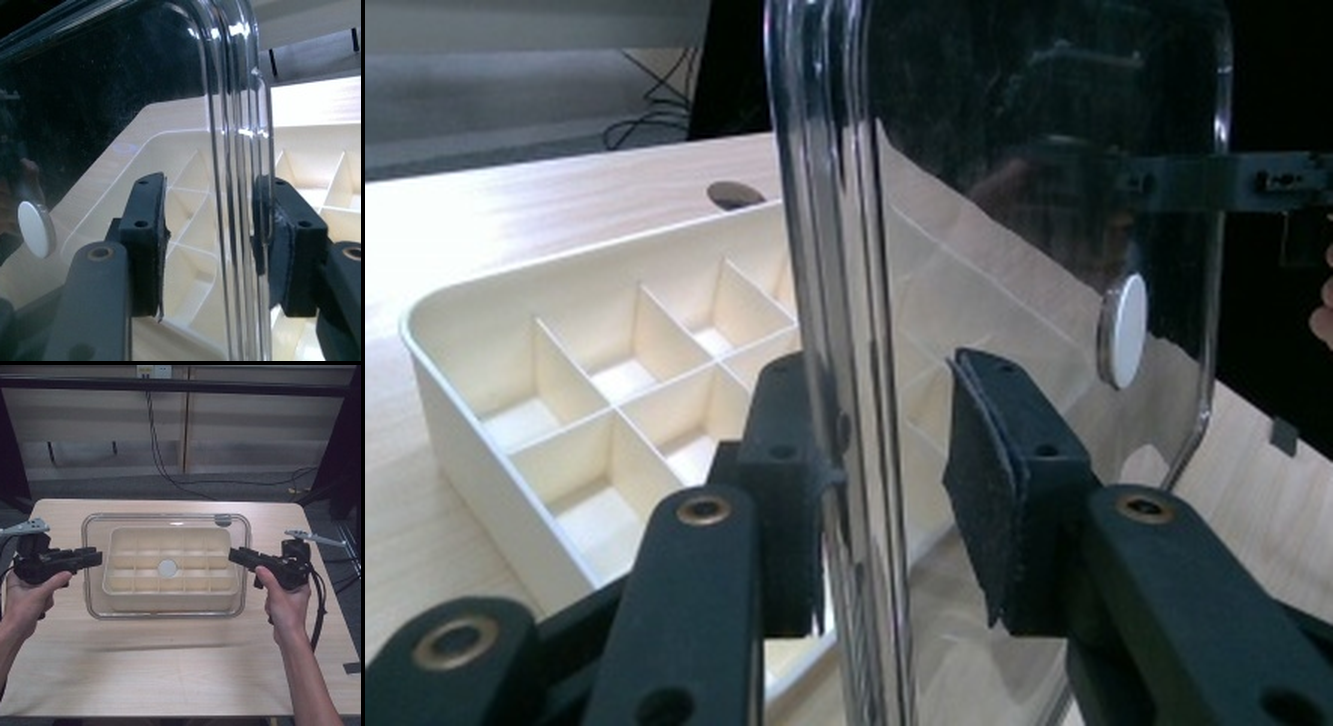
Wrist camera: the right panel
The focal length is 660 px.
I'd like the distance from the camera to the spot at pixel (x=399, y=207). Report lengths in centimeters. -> 38 centimeters
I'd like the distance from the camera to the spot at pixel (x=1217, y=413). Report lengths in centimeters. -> 54 centimeters
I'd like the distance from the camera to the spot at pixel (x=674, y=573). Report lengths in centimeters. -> 6 centimeters
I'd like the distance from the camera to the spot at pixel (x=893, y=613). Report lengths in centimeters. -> 9 centimeters
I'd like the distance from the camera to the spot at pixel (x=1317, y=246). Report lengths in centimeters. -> 32 centimeters
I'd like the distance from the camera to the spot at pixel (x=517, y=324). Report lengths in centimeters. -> 29 centimeters
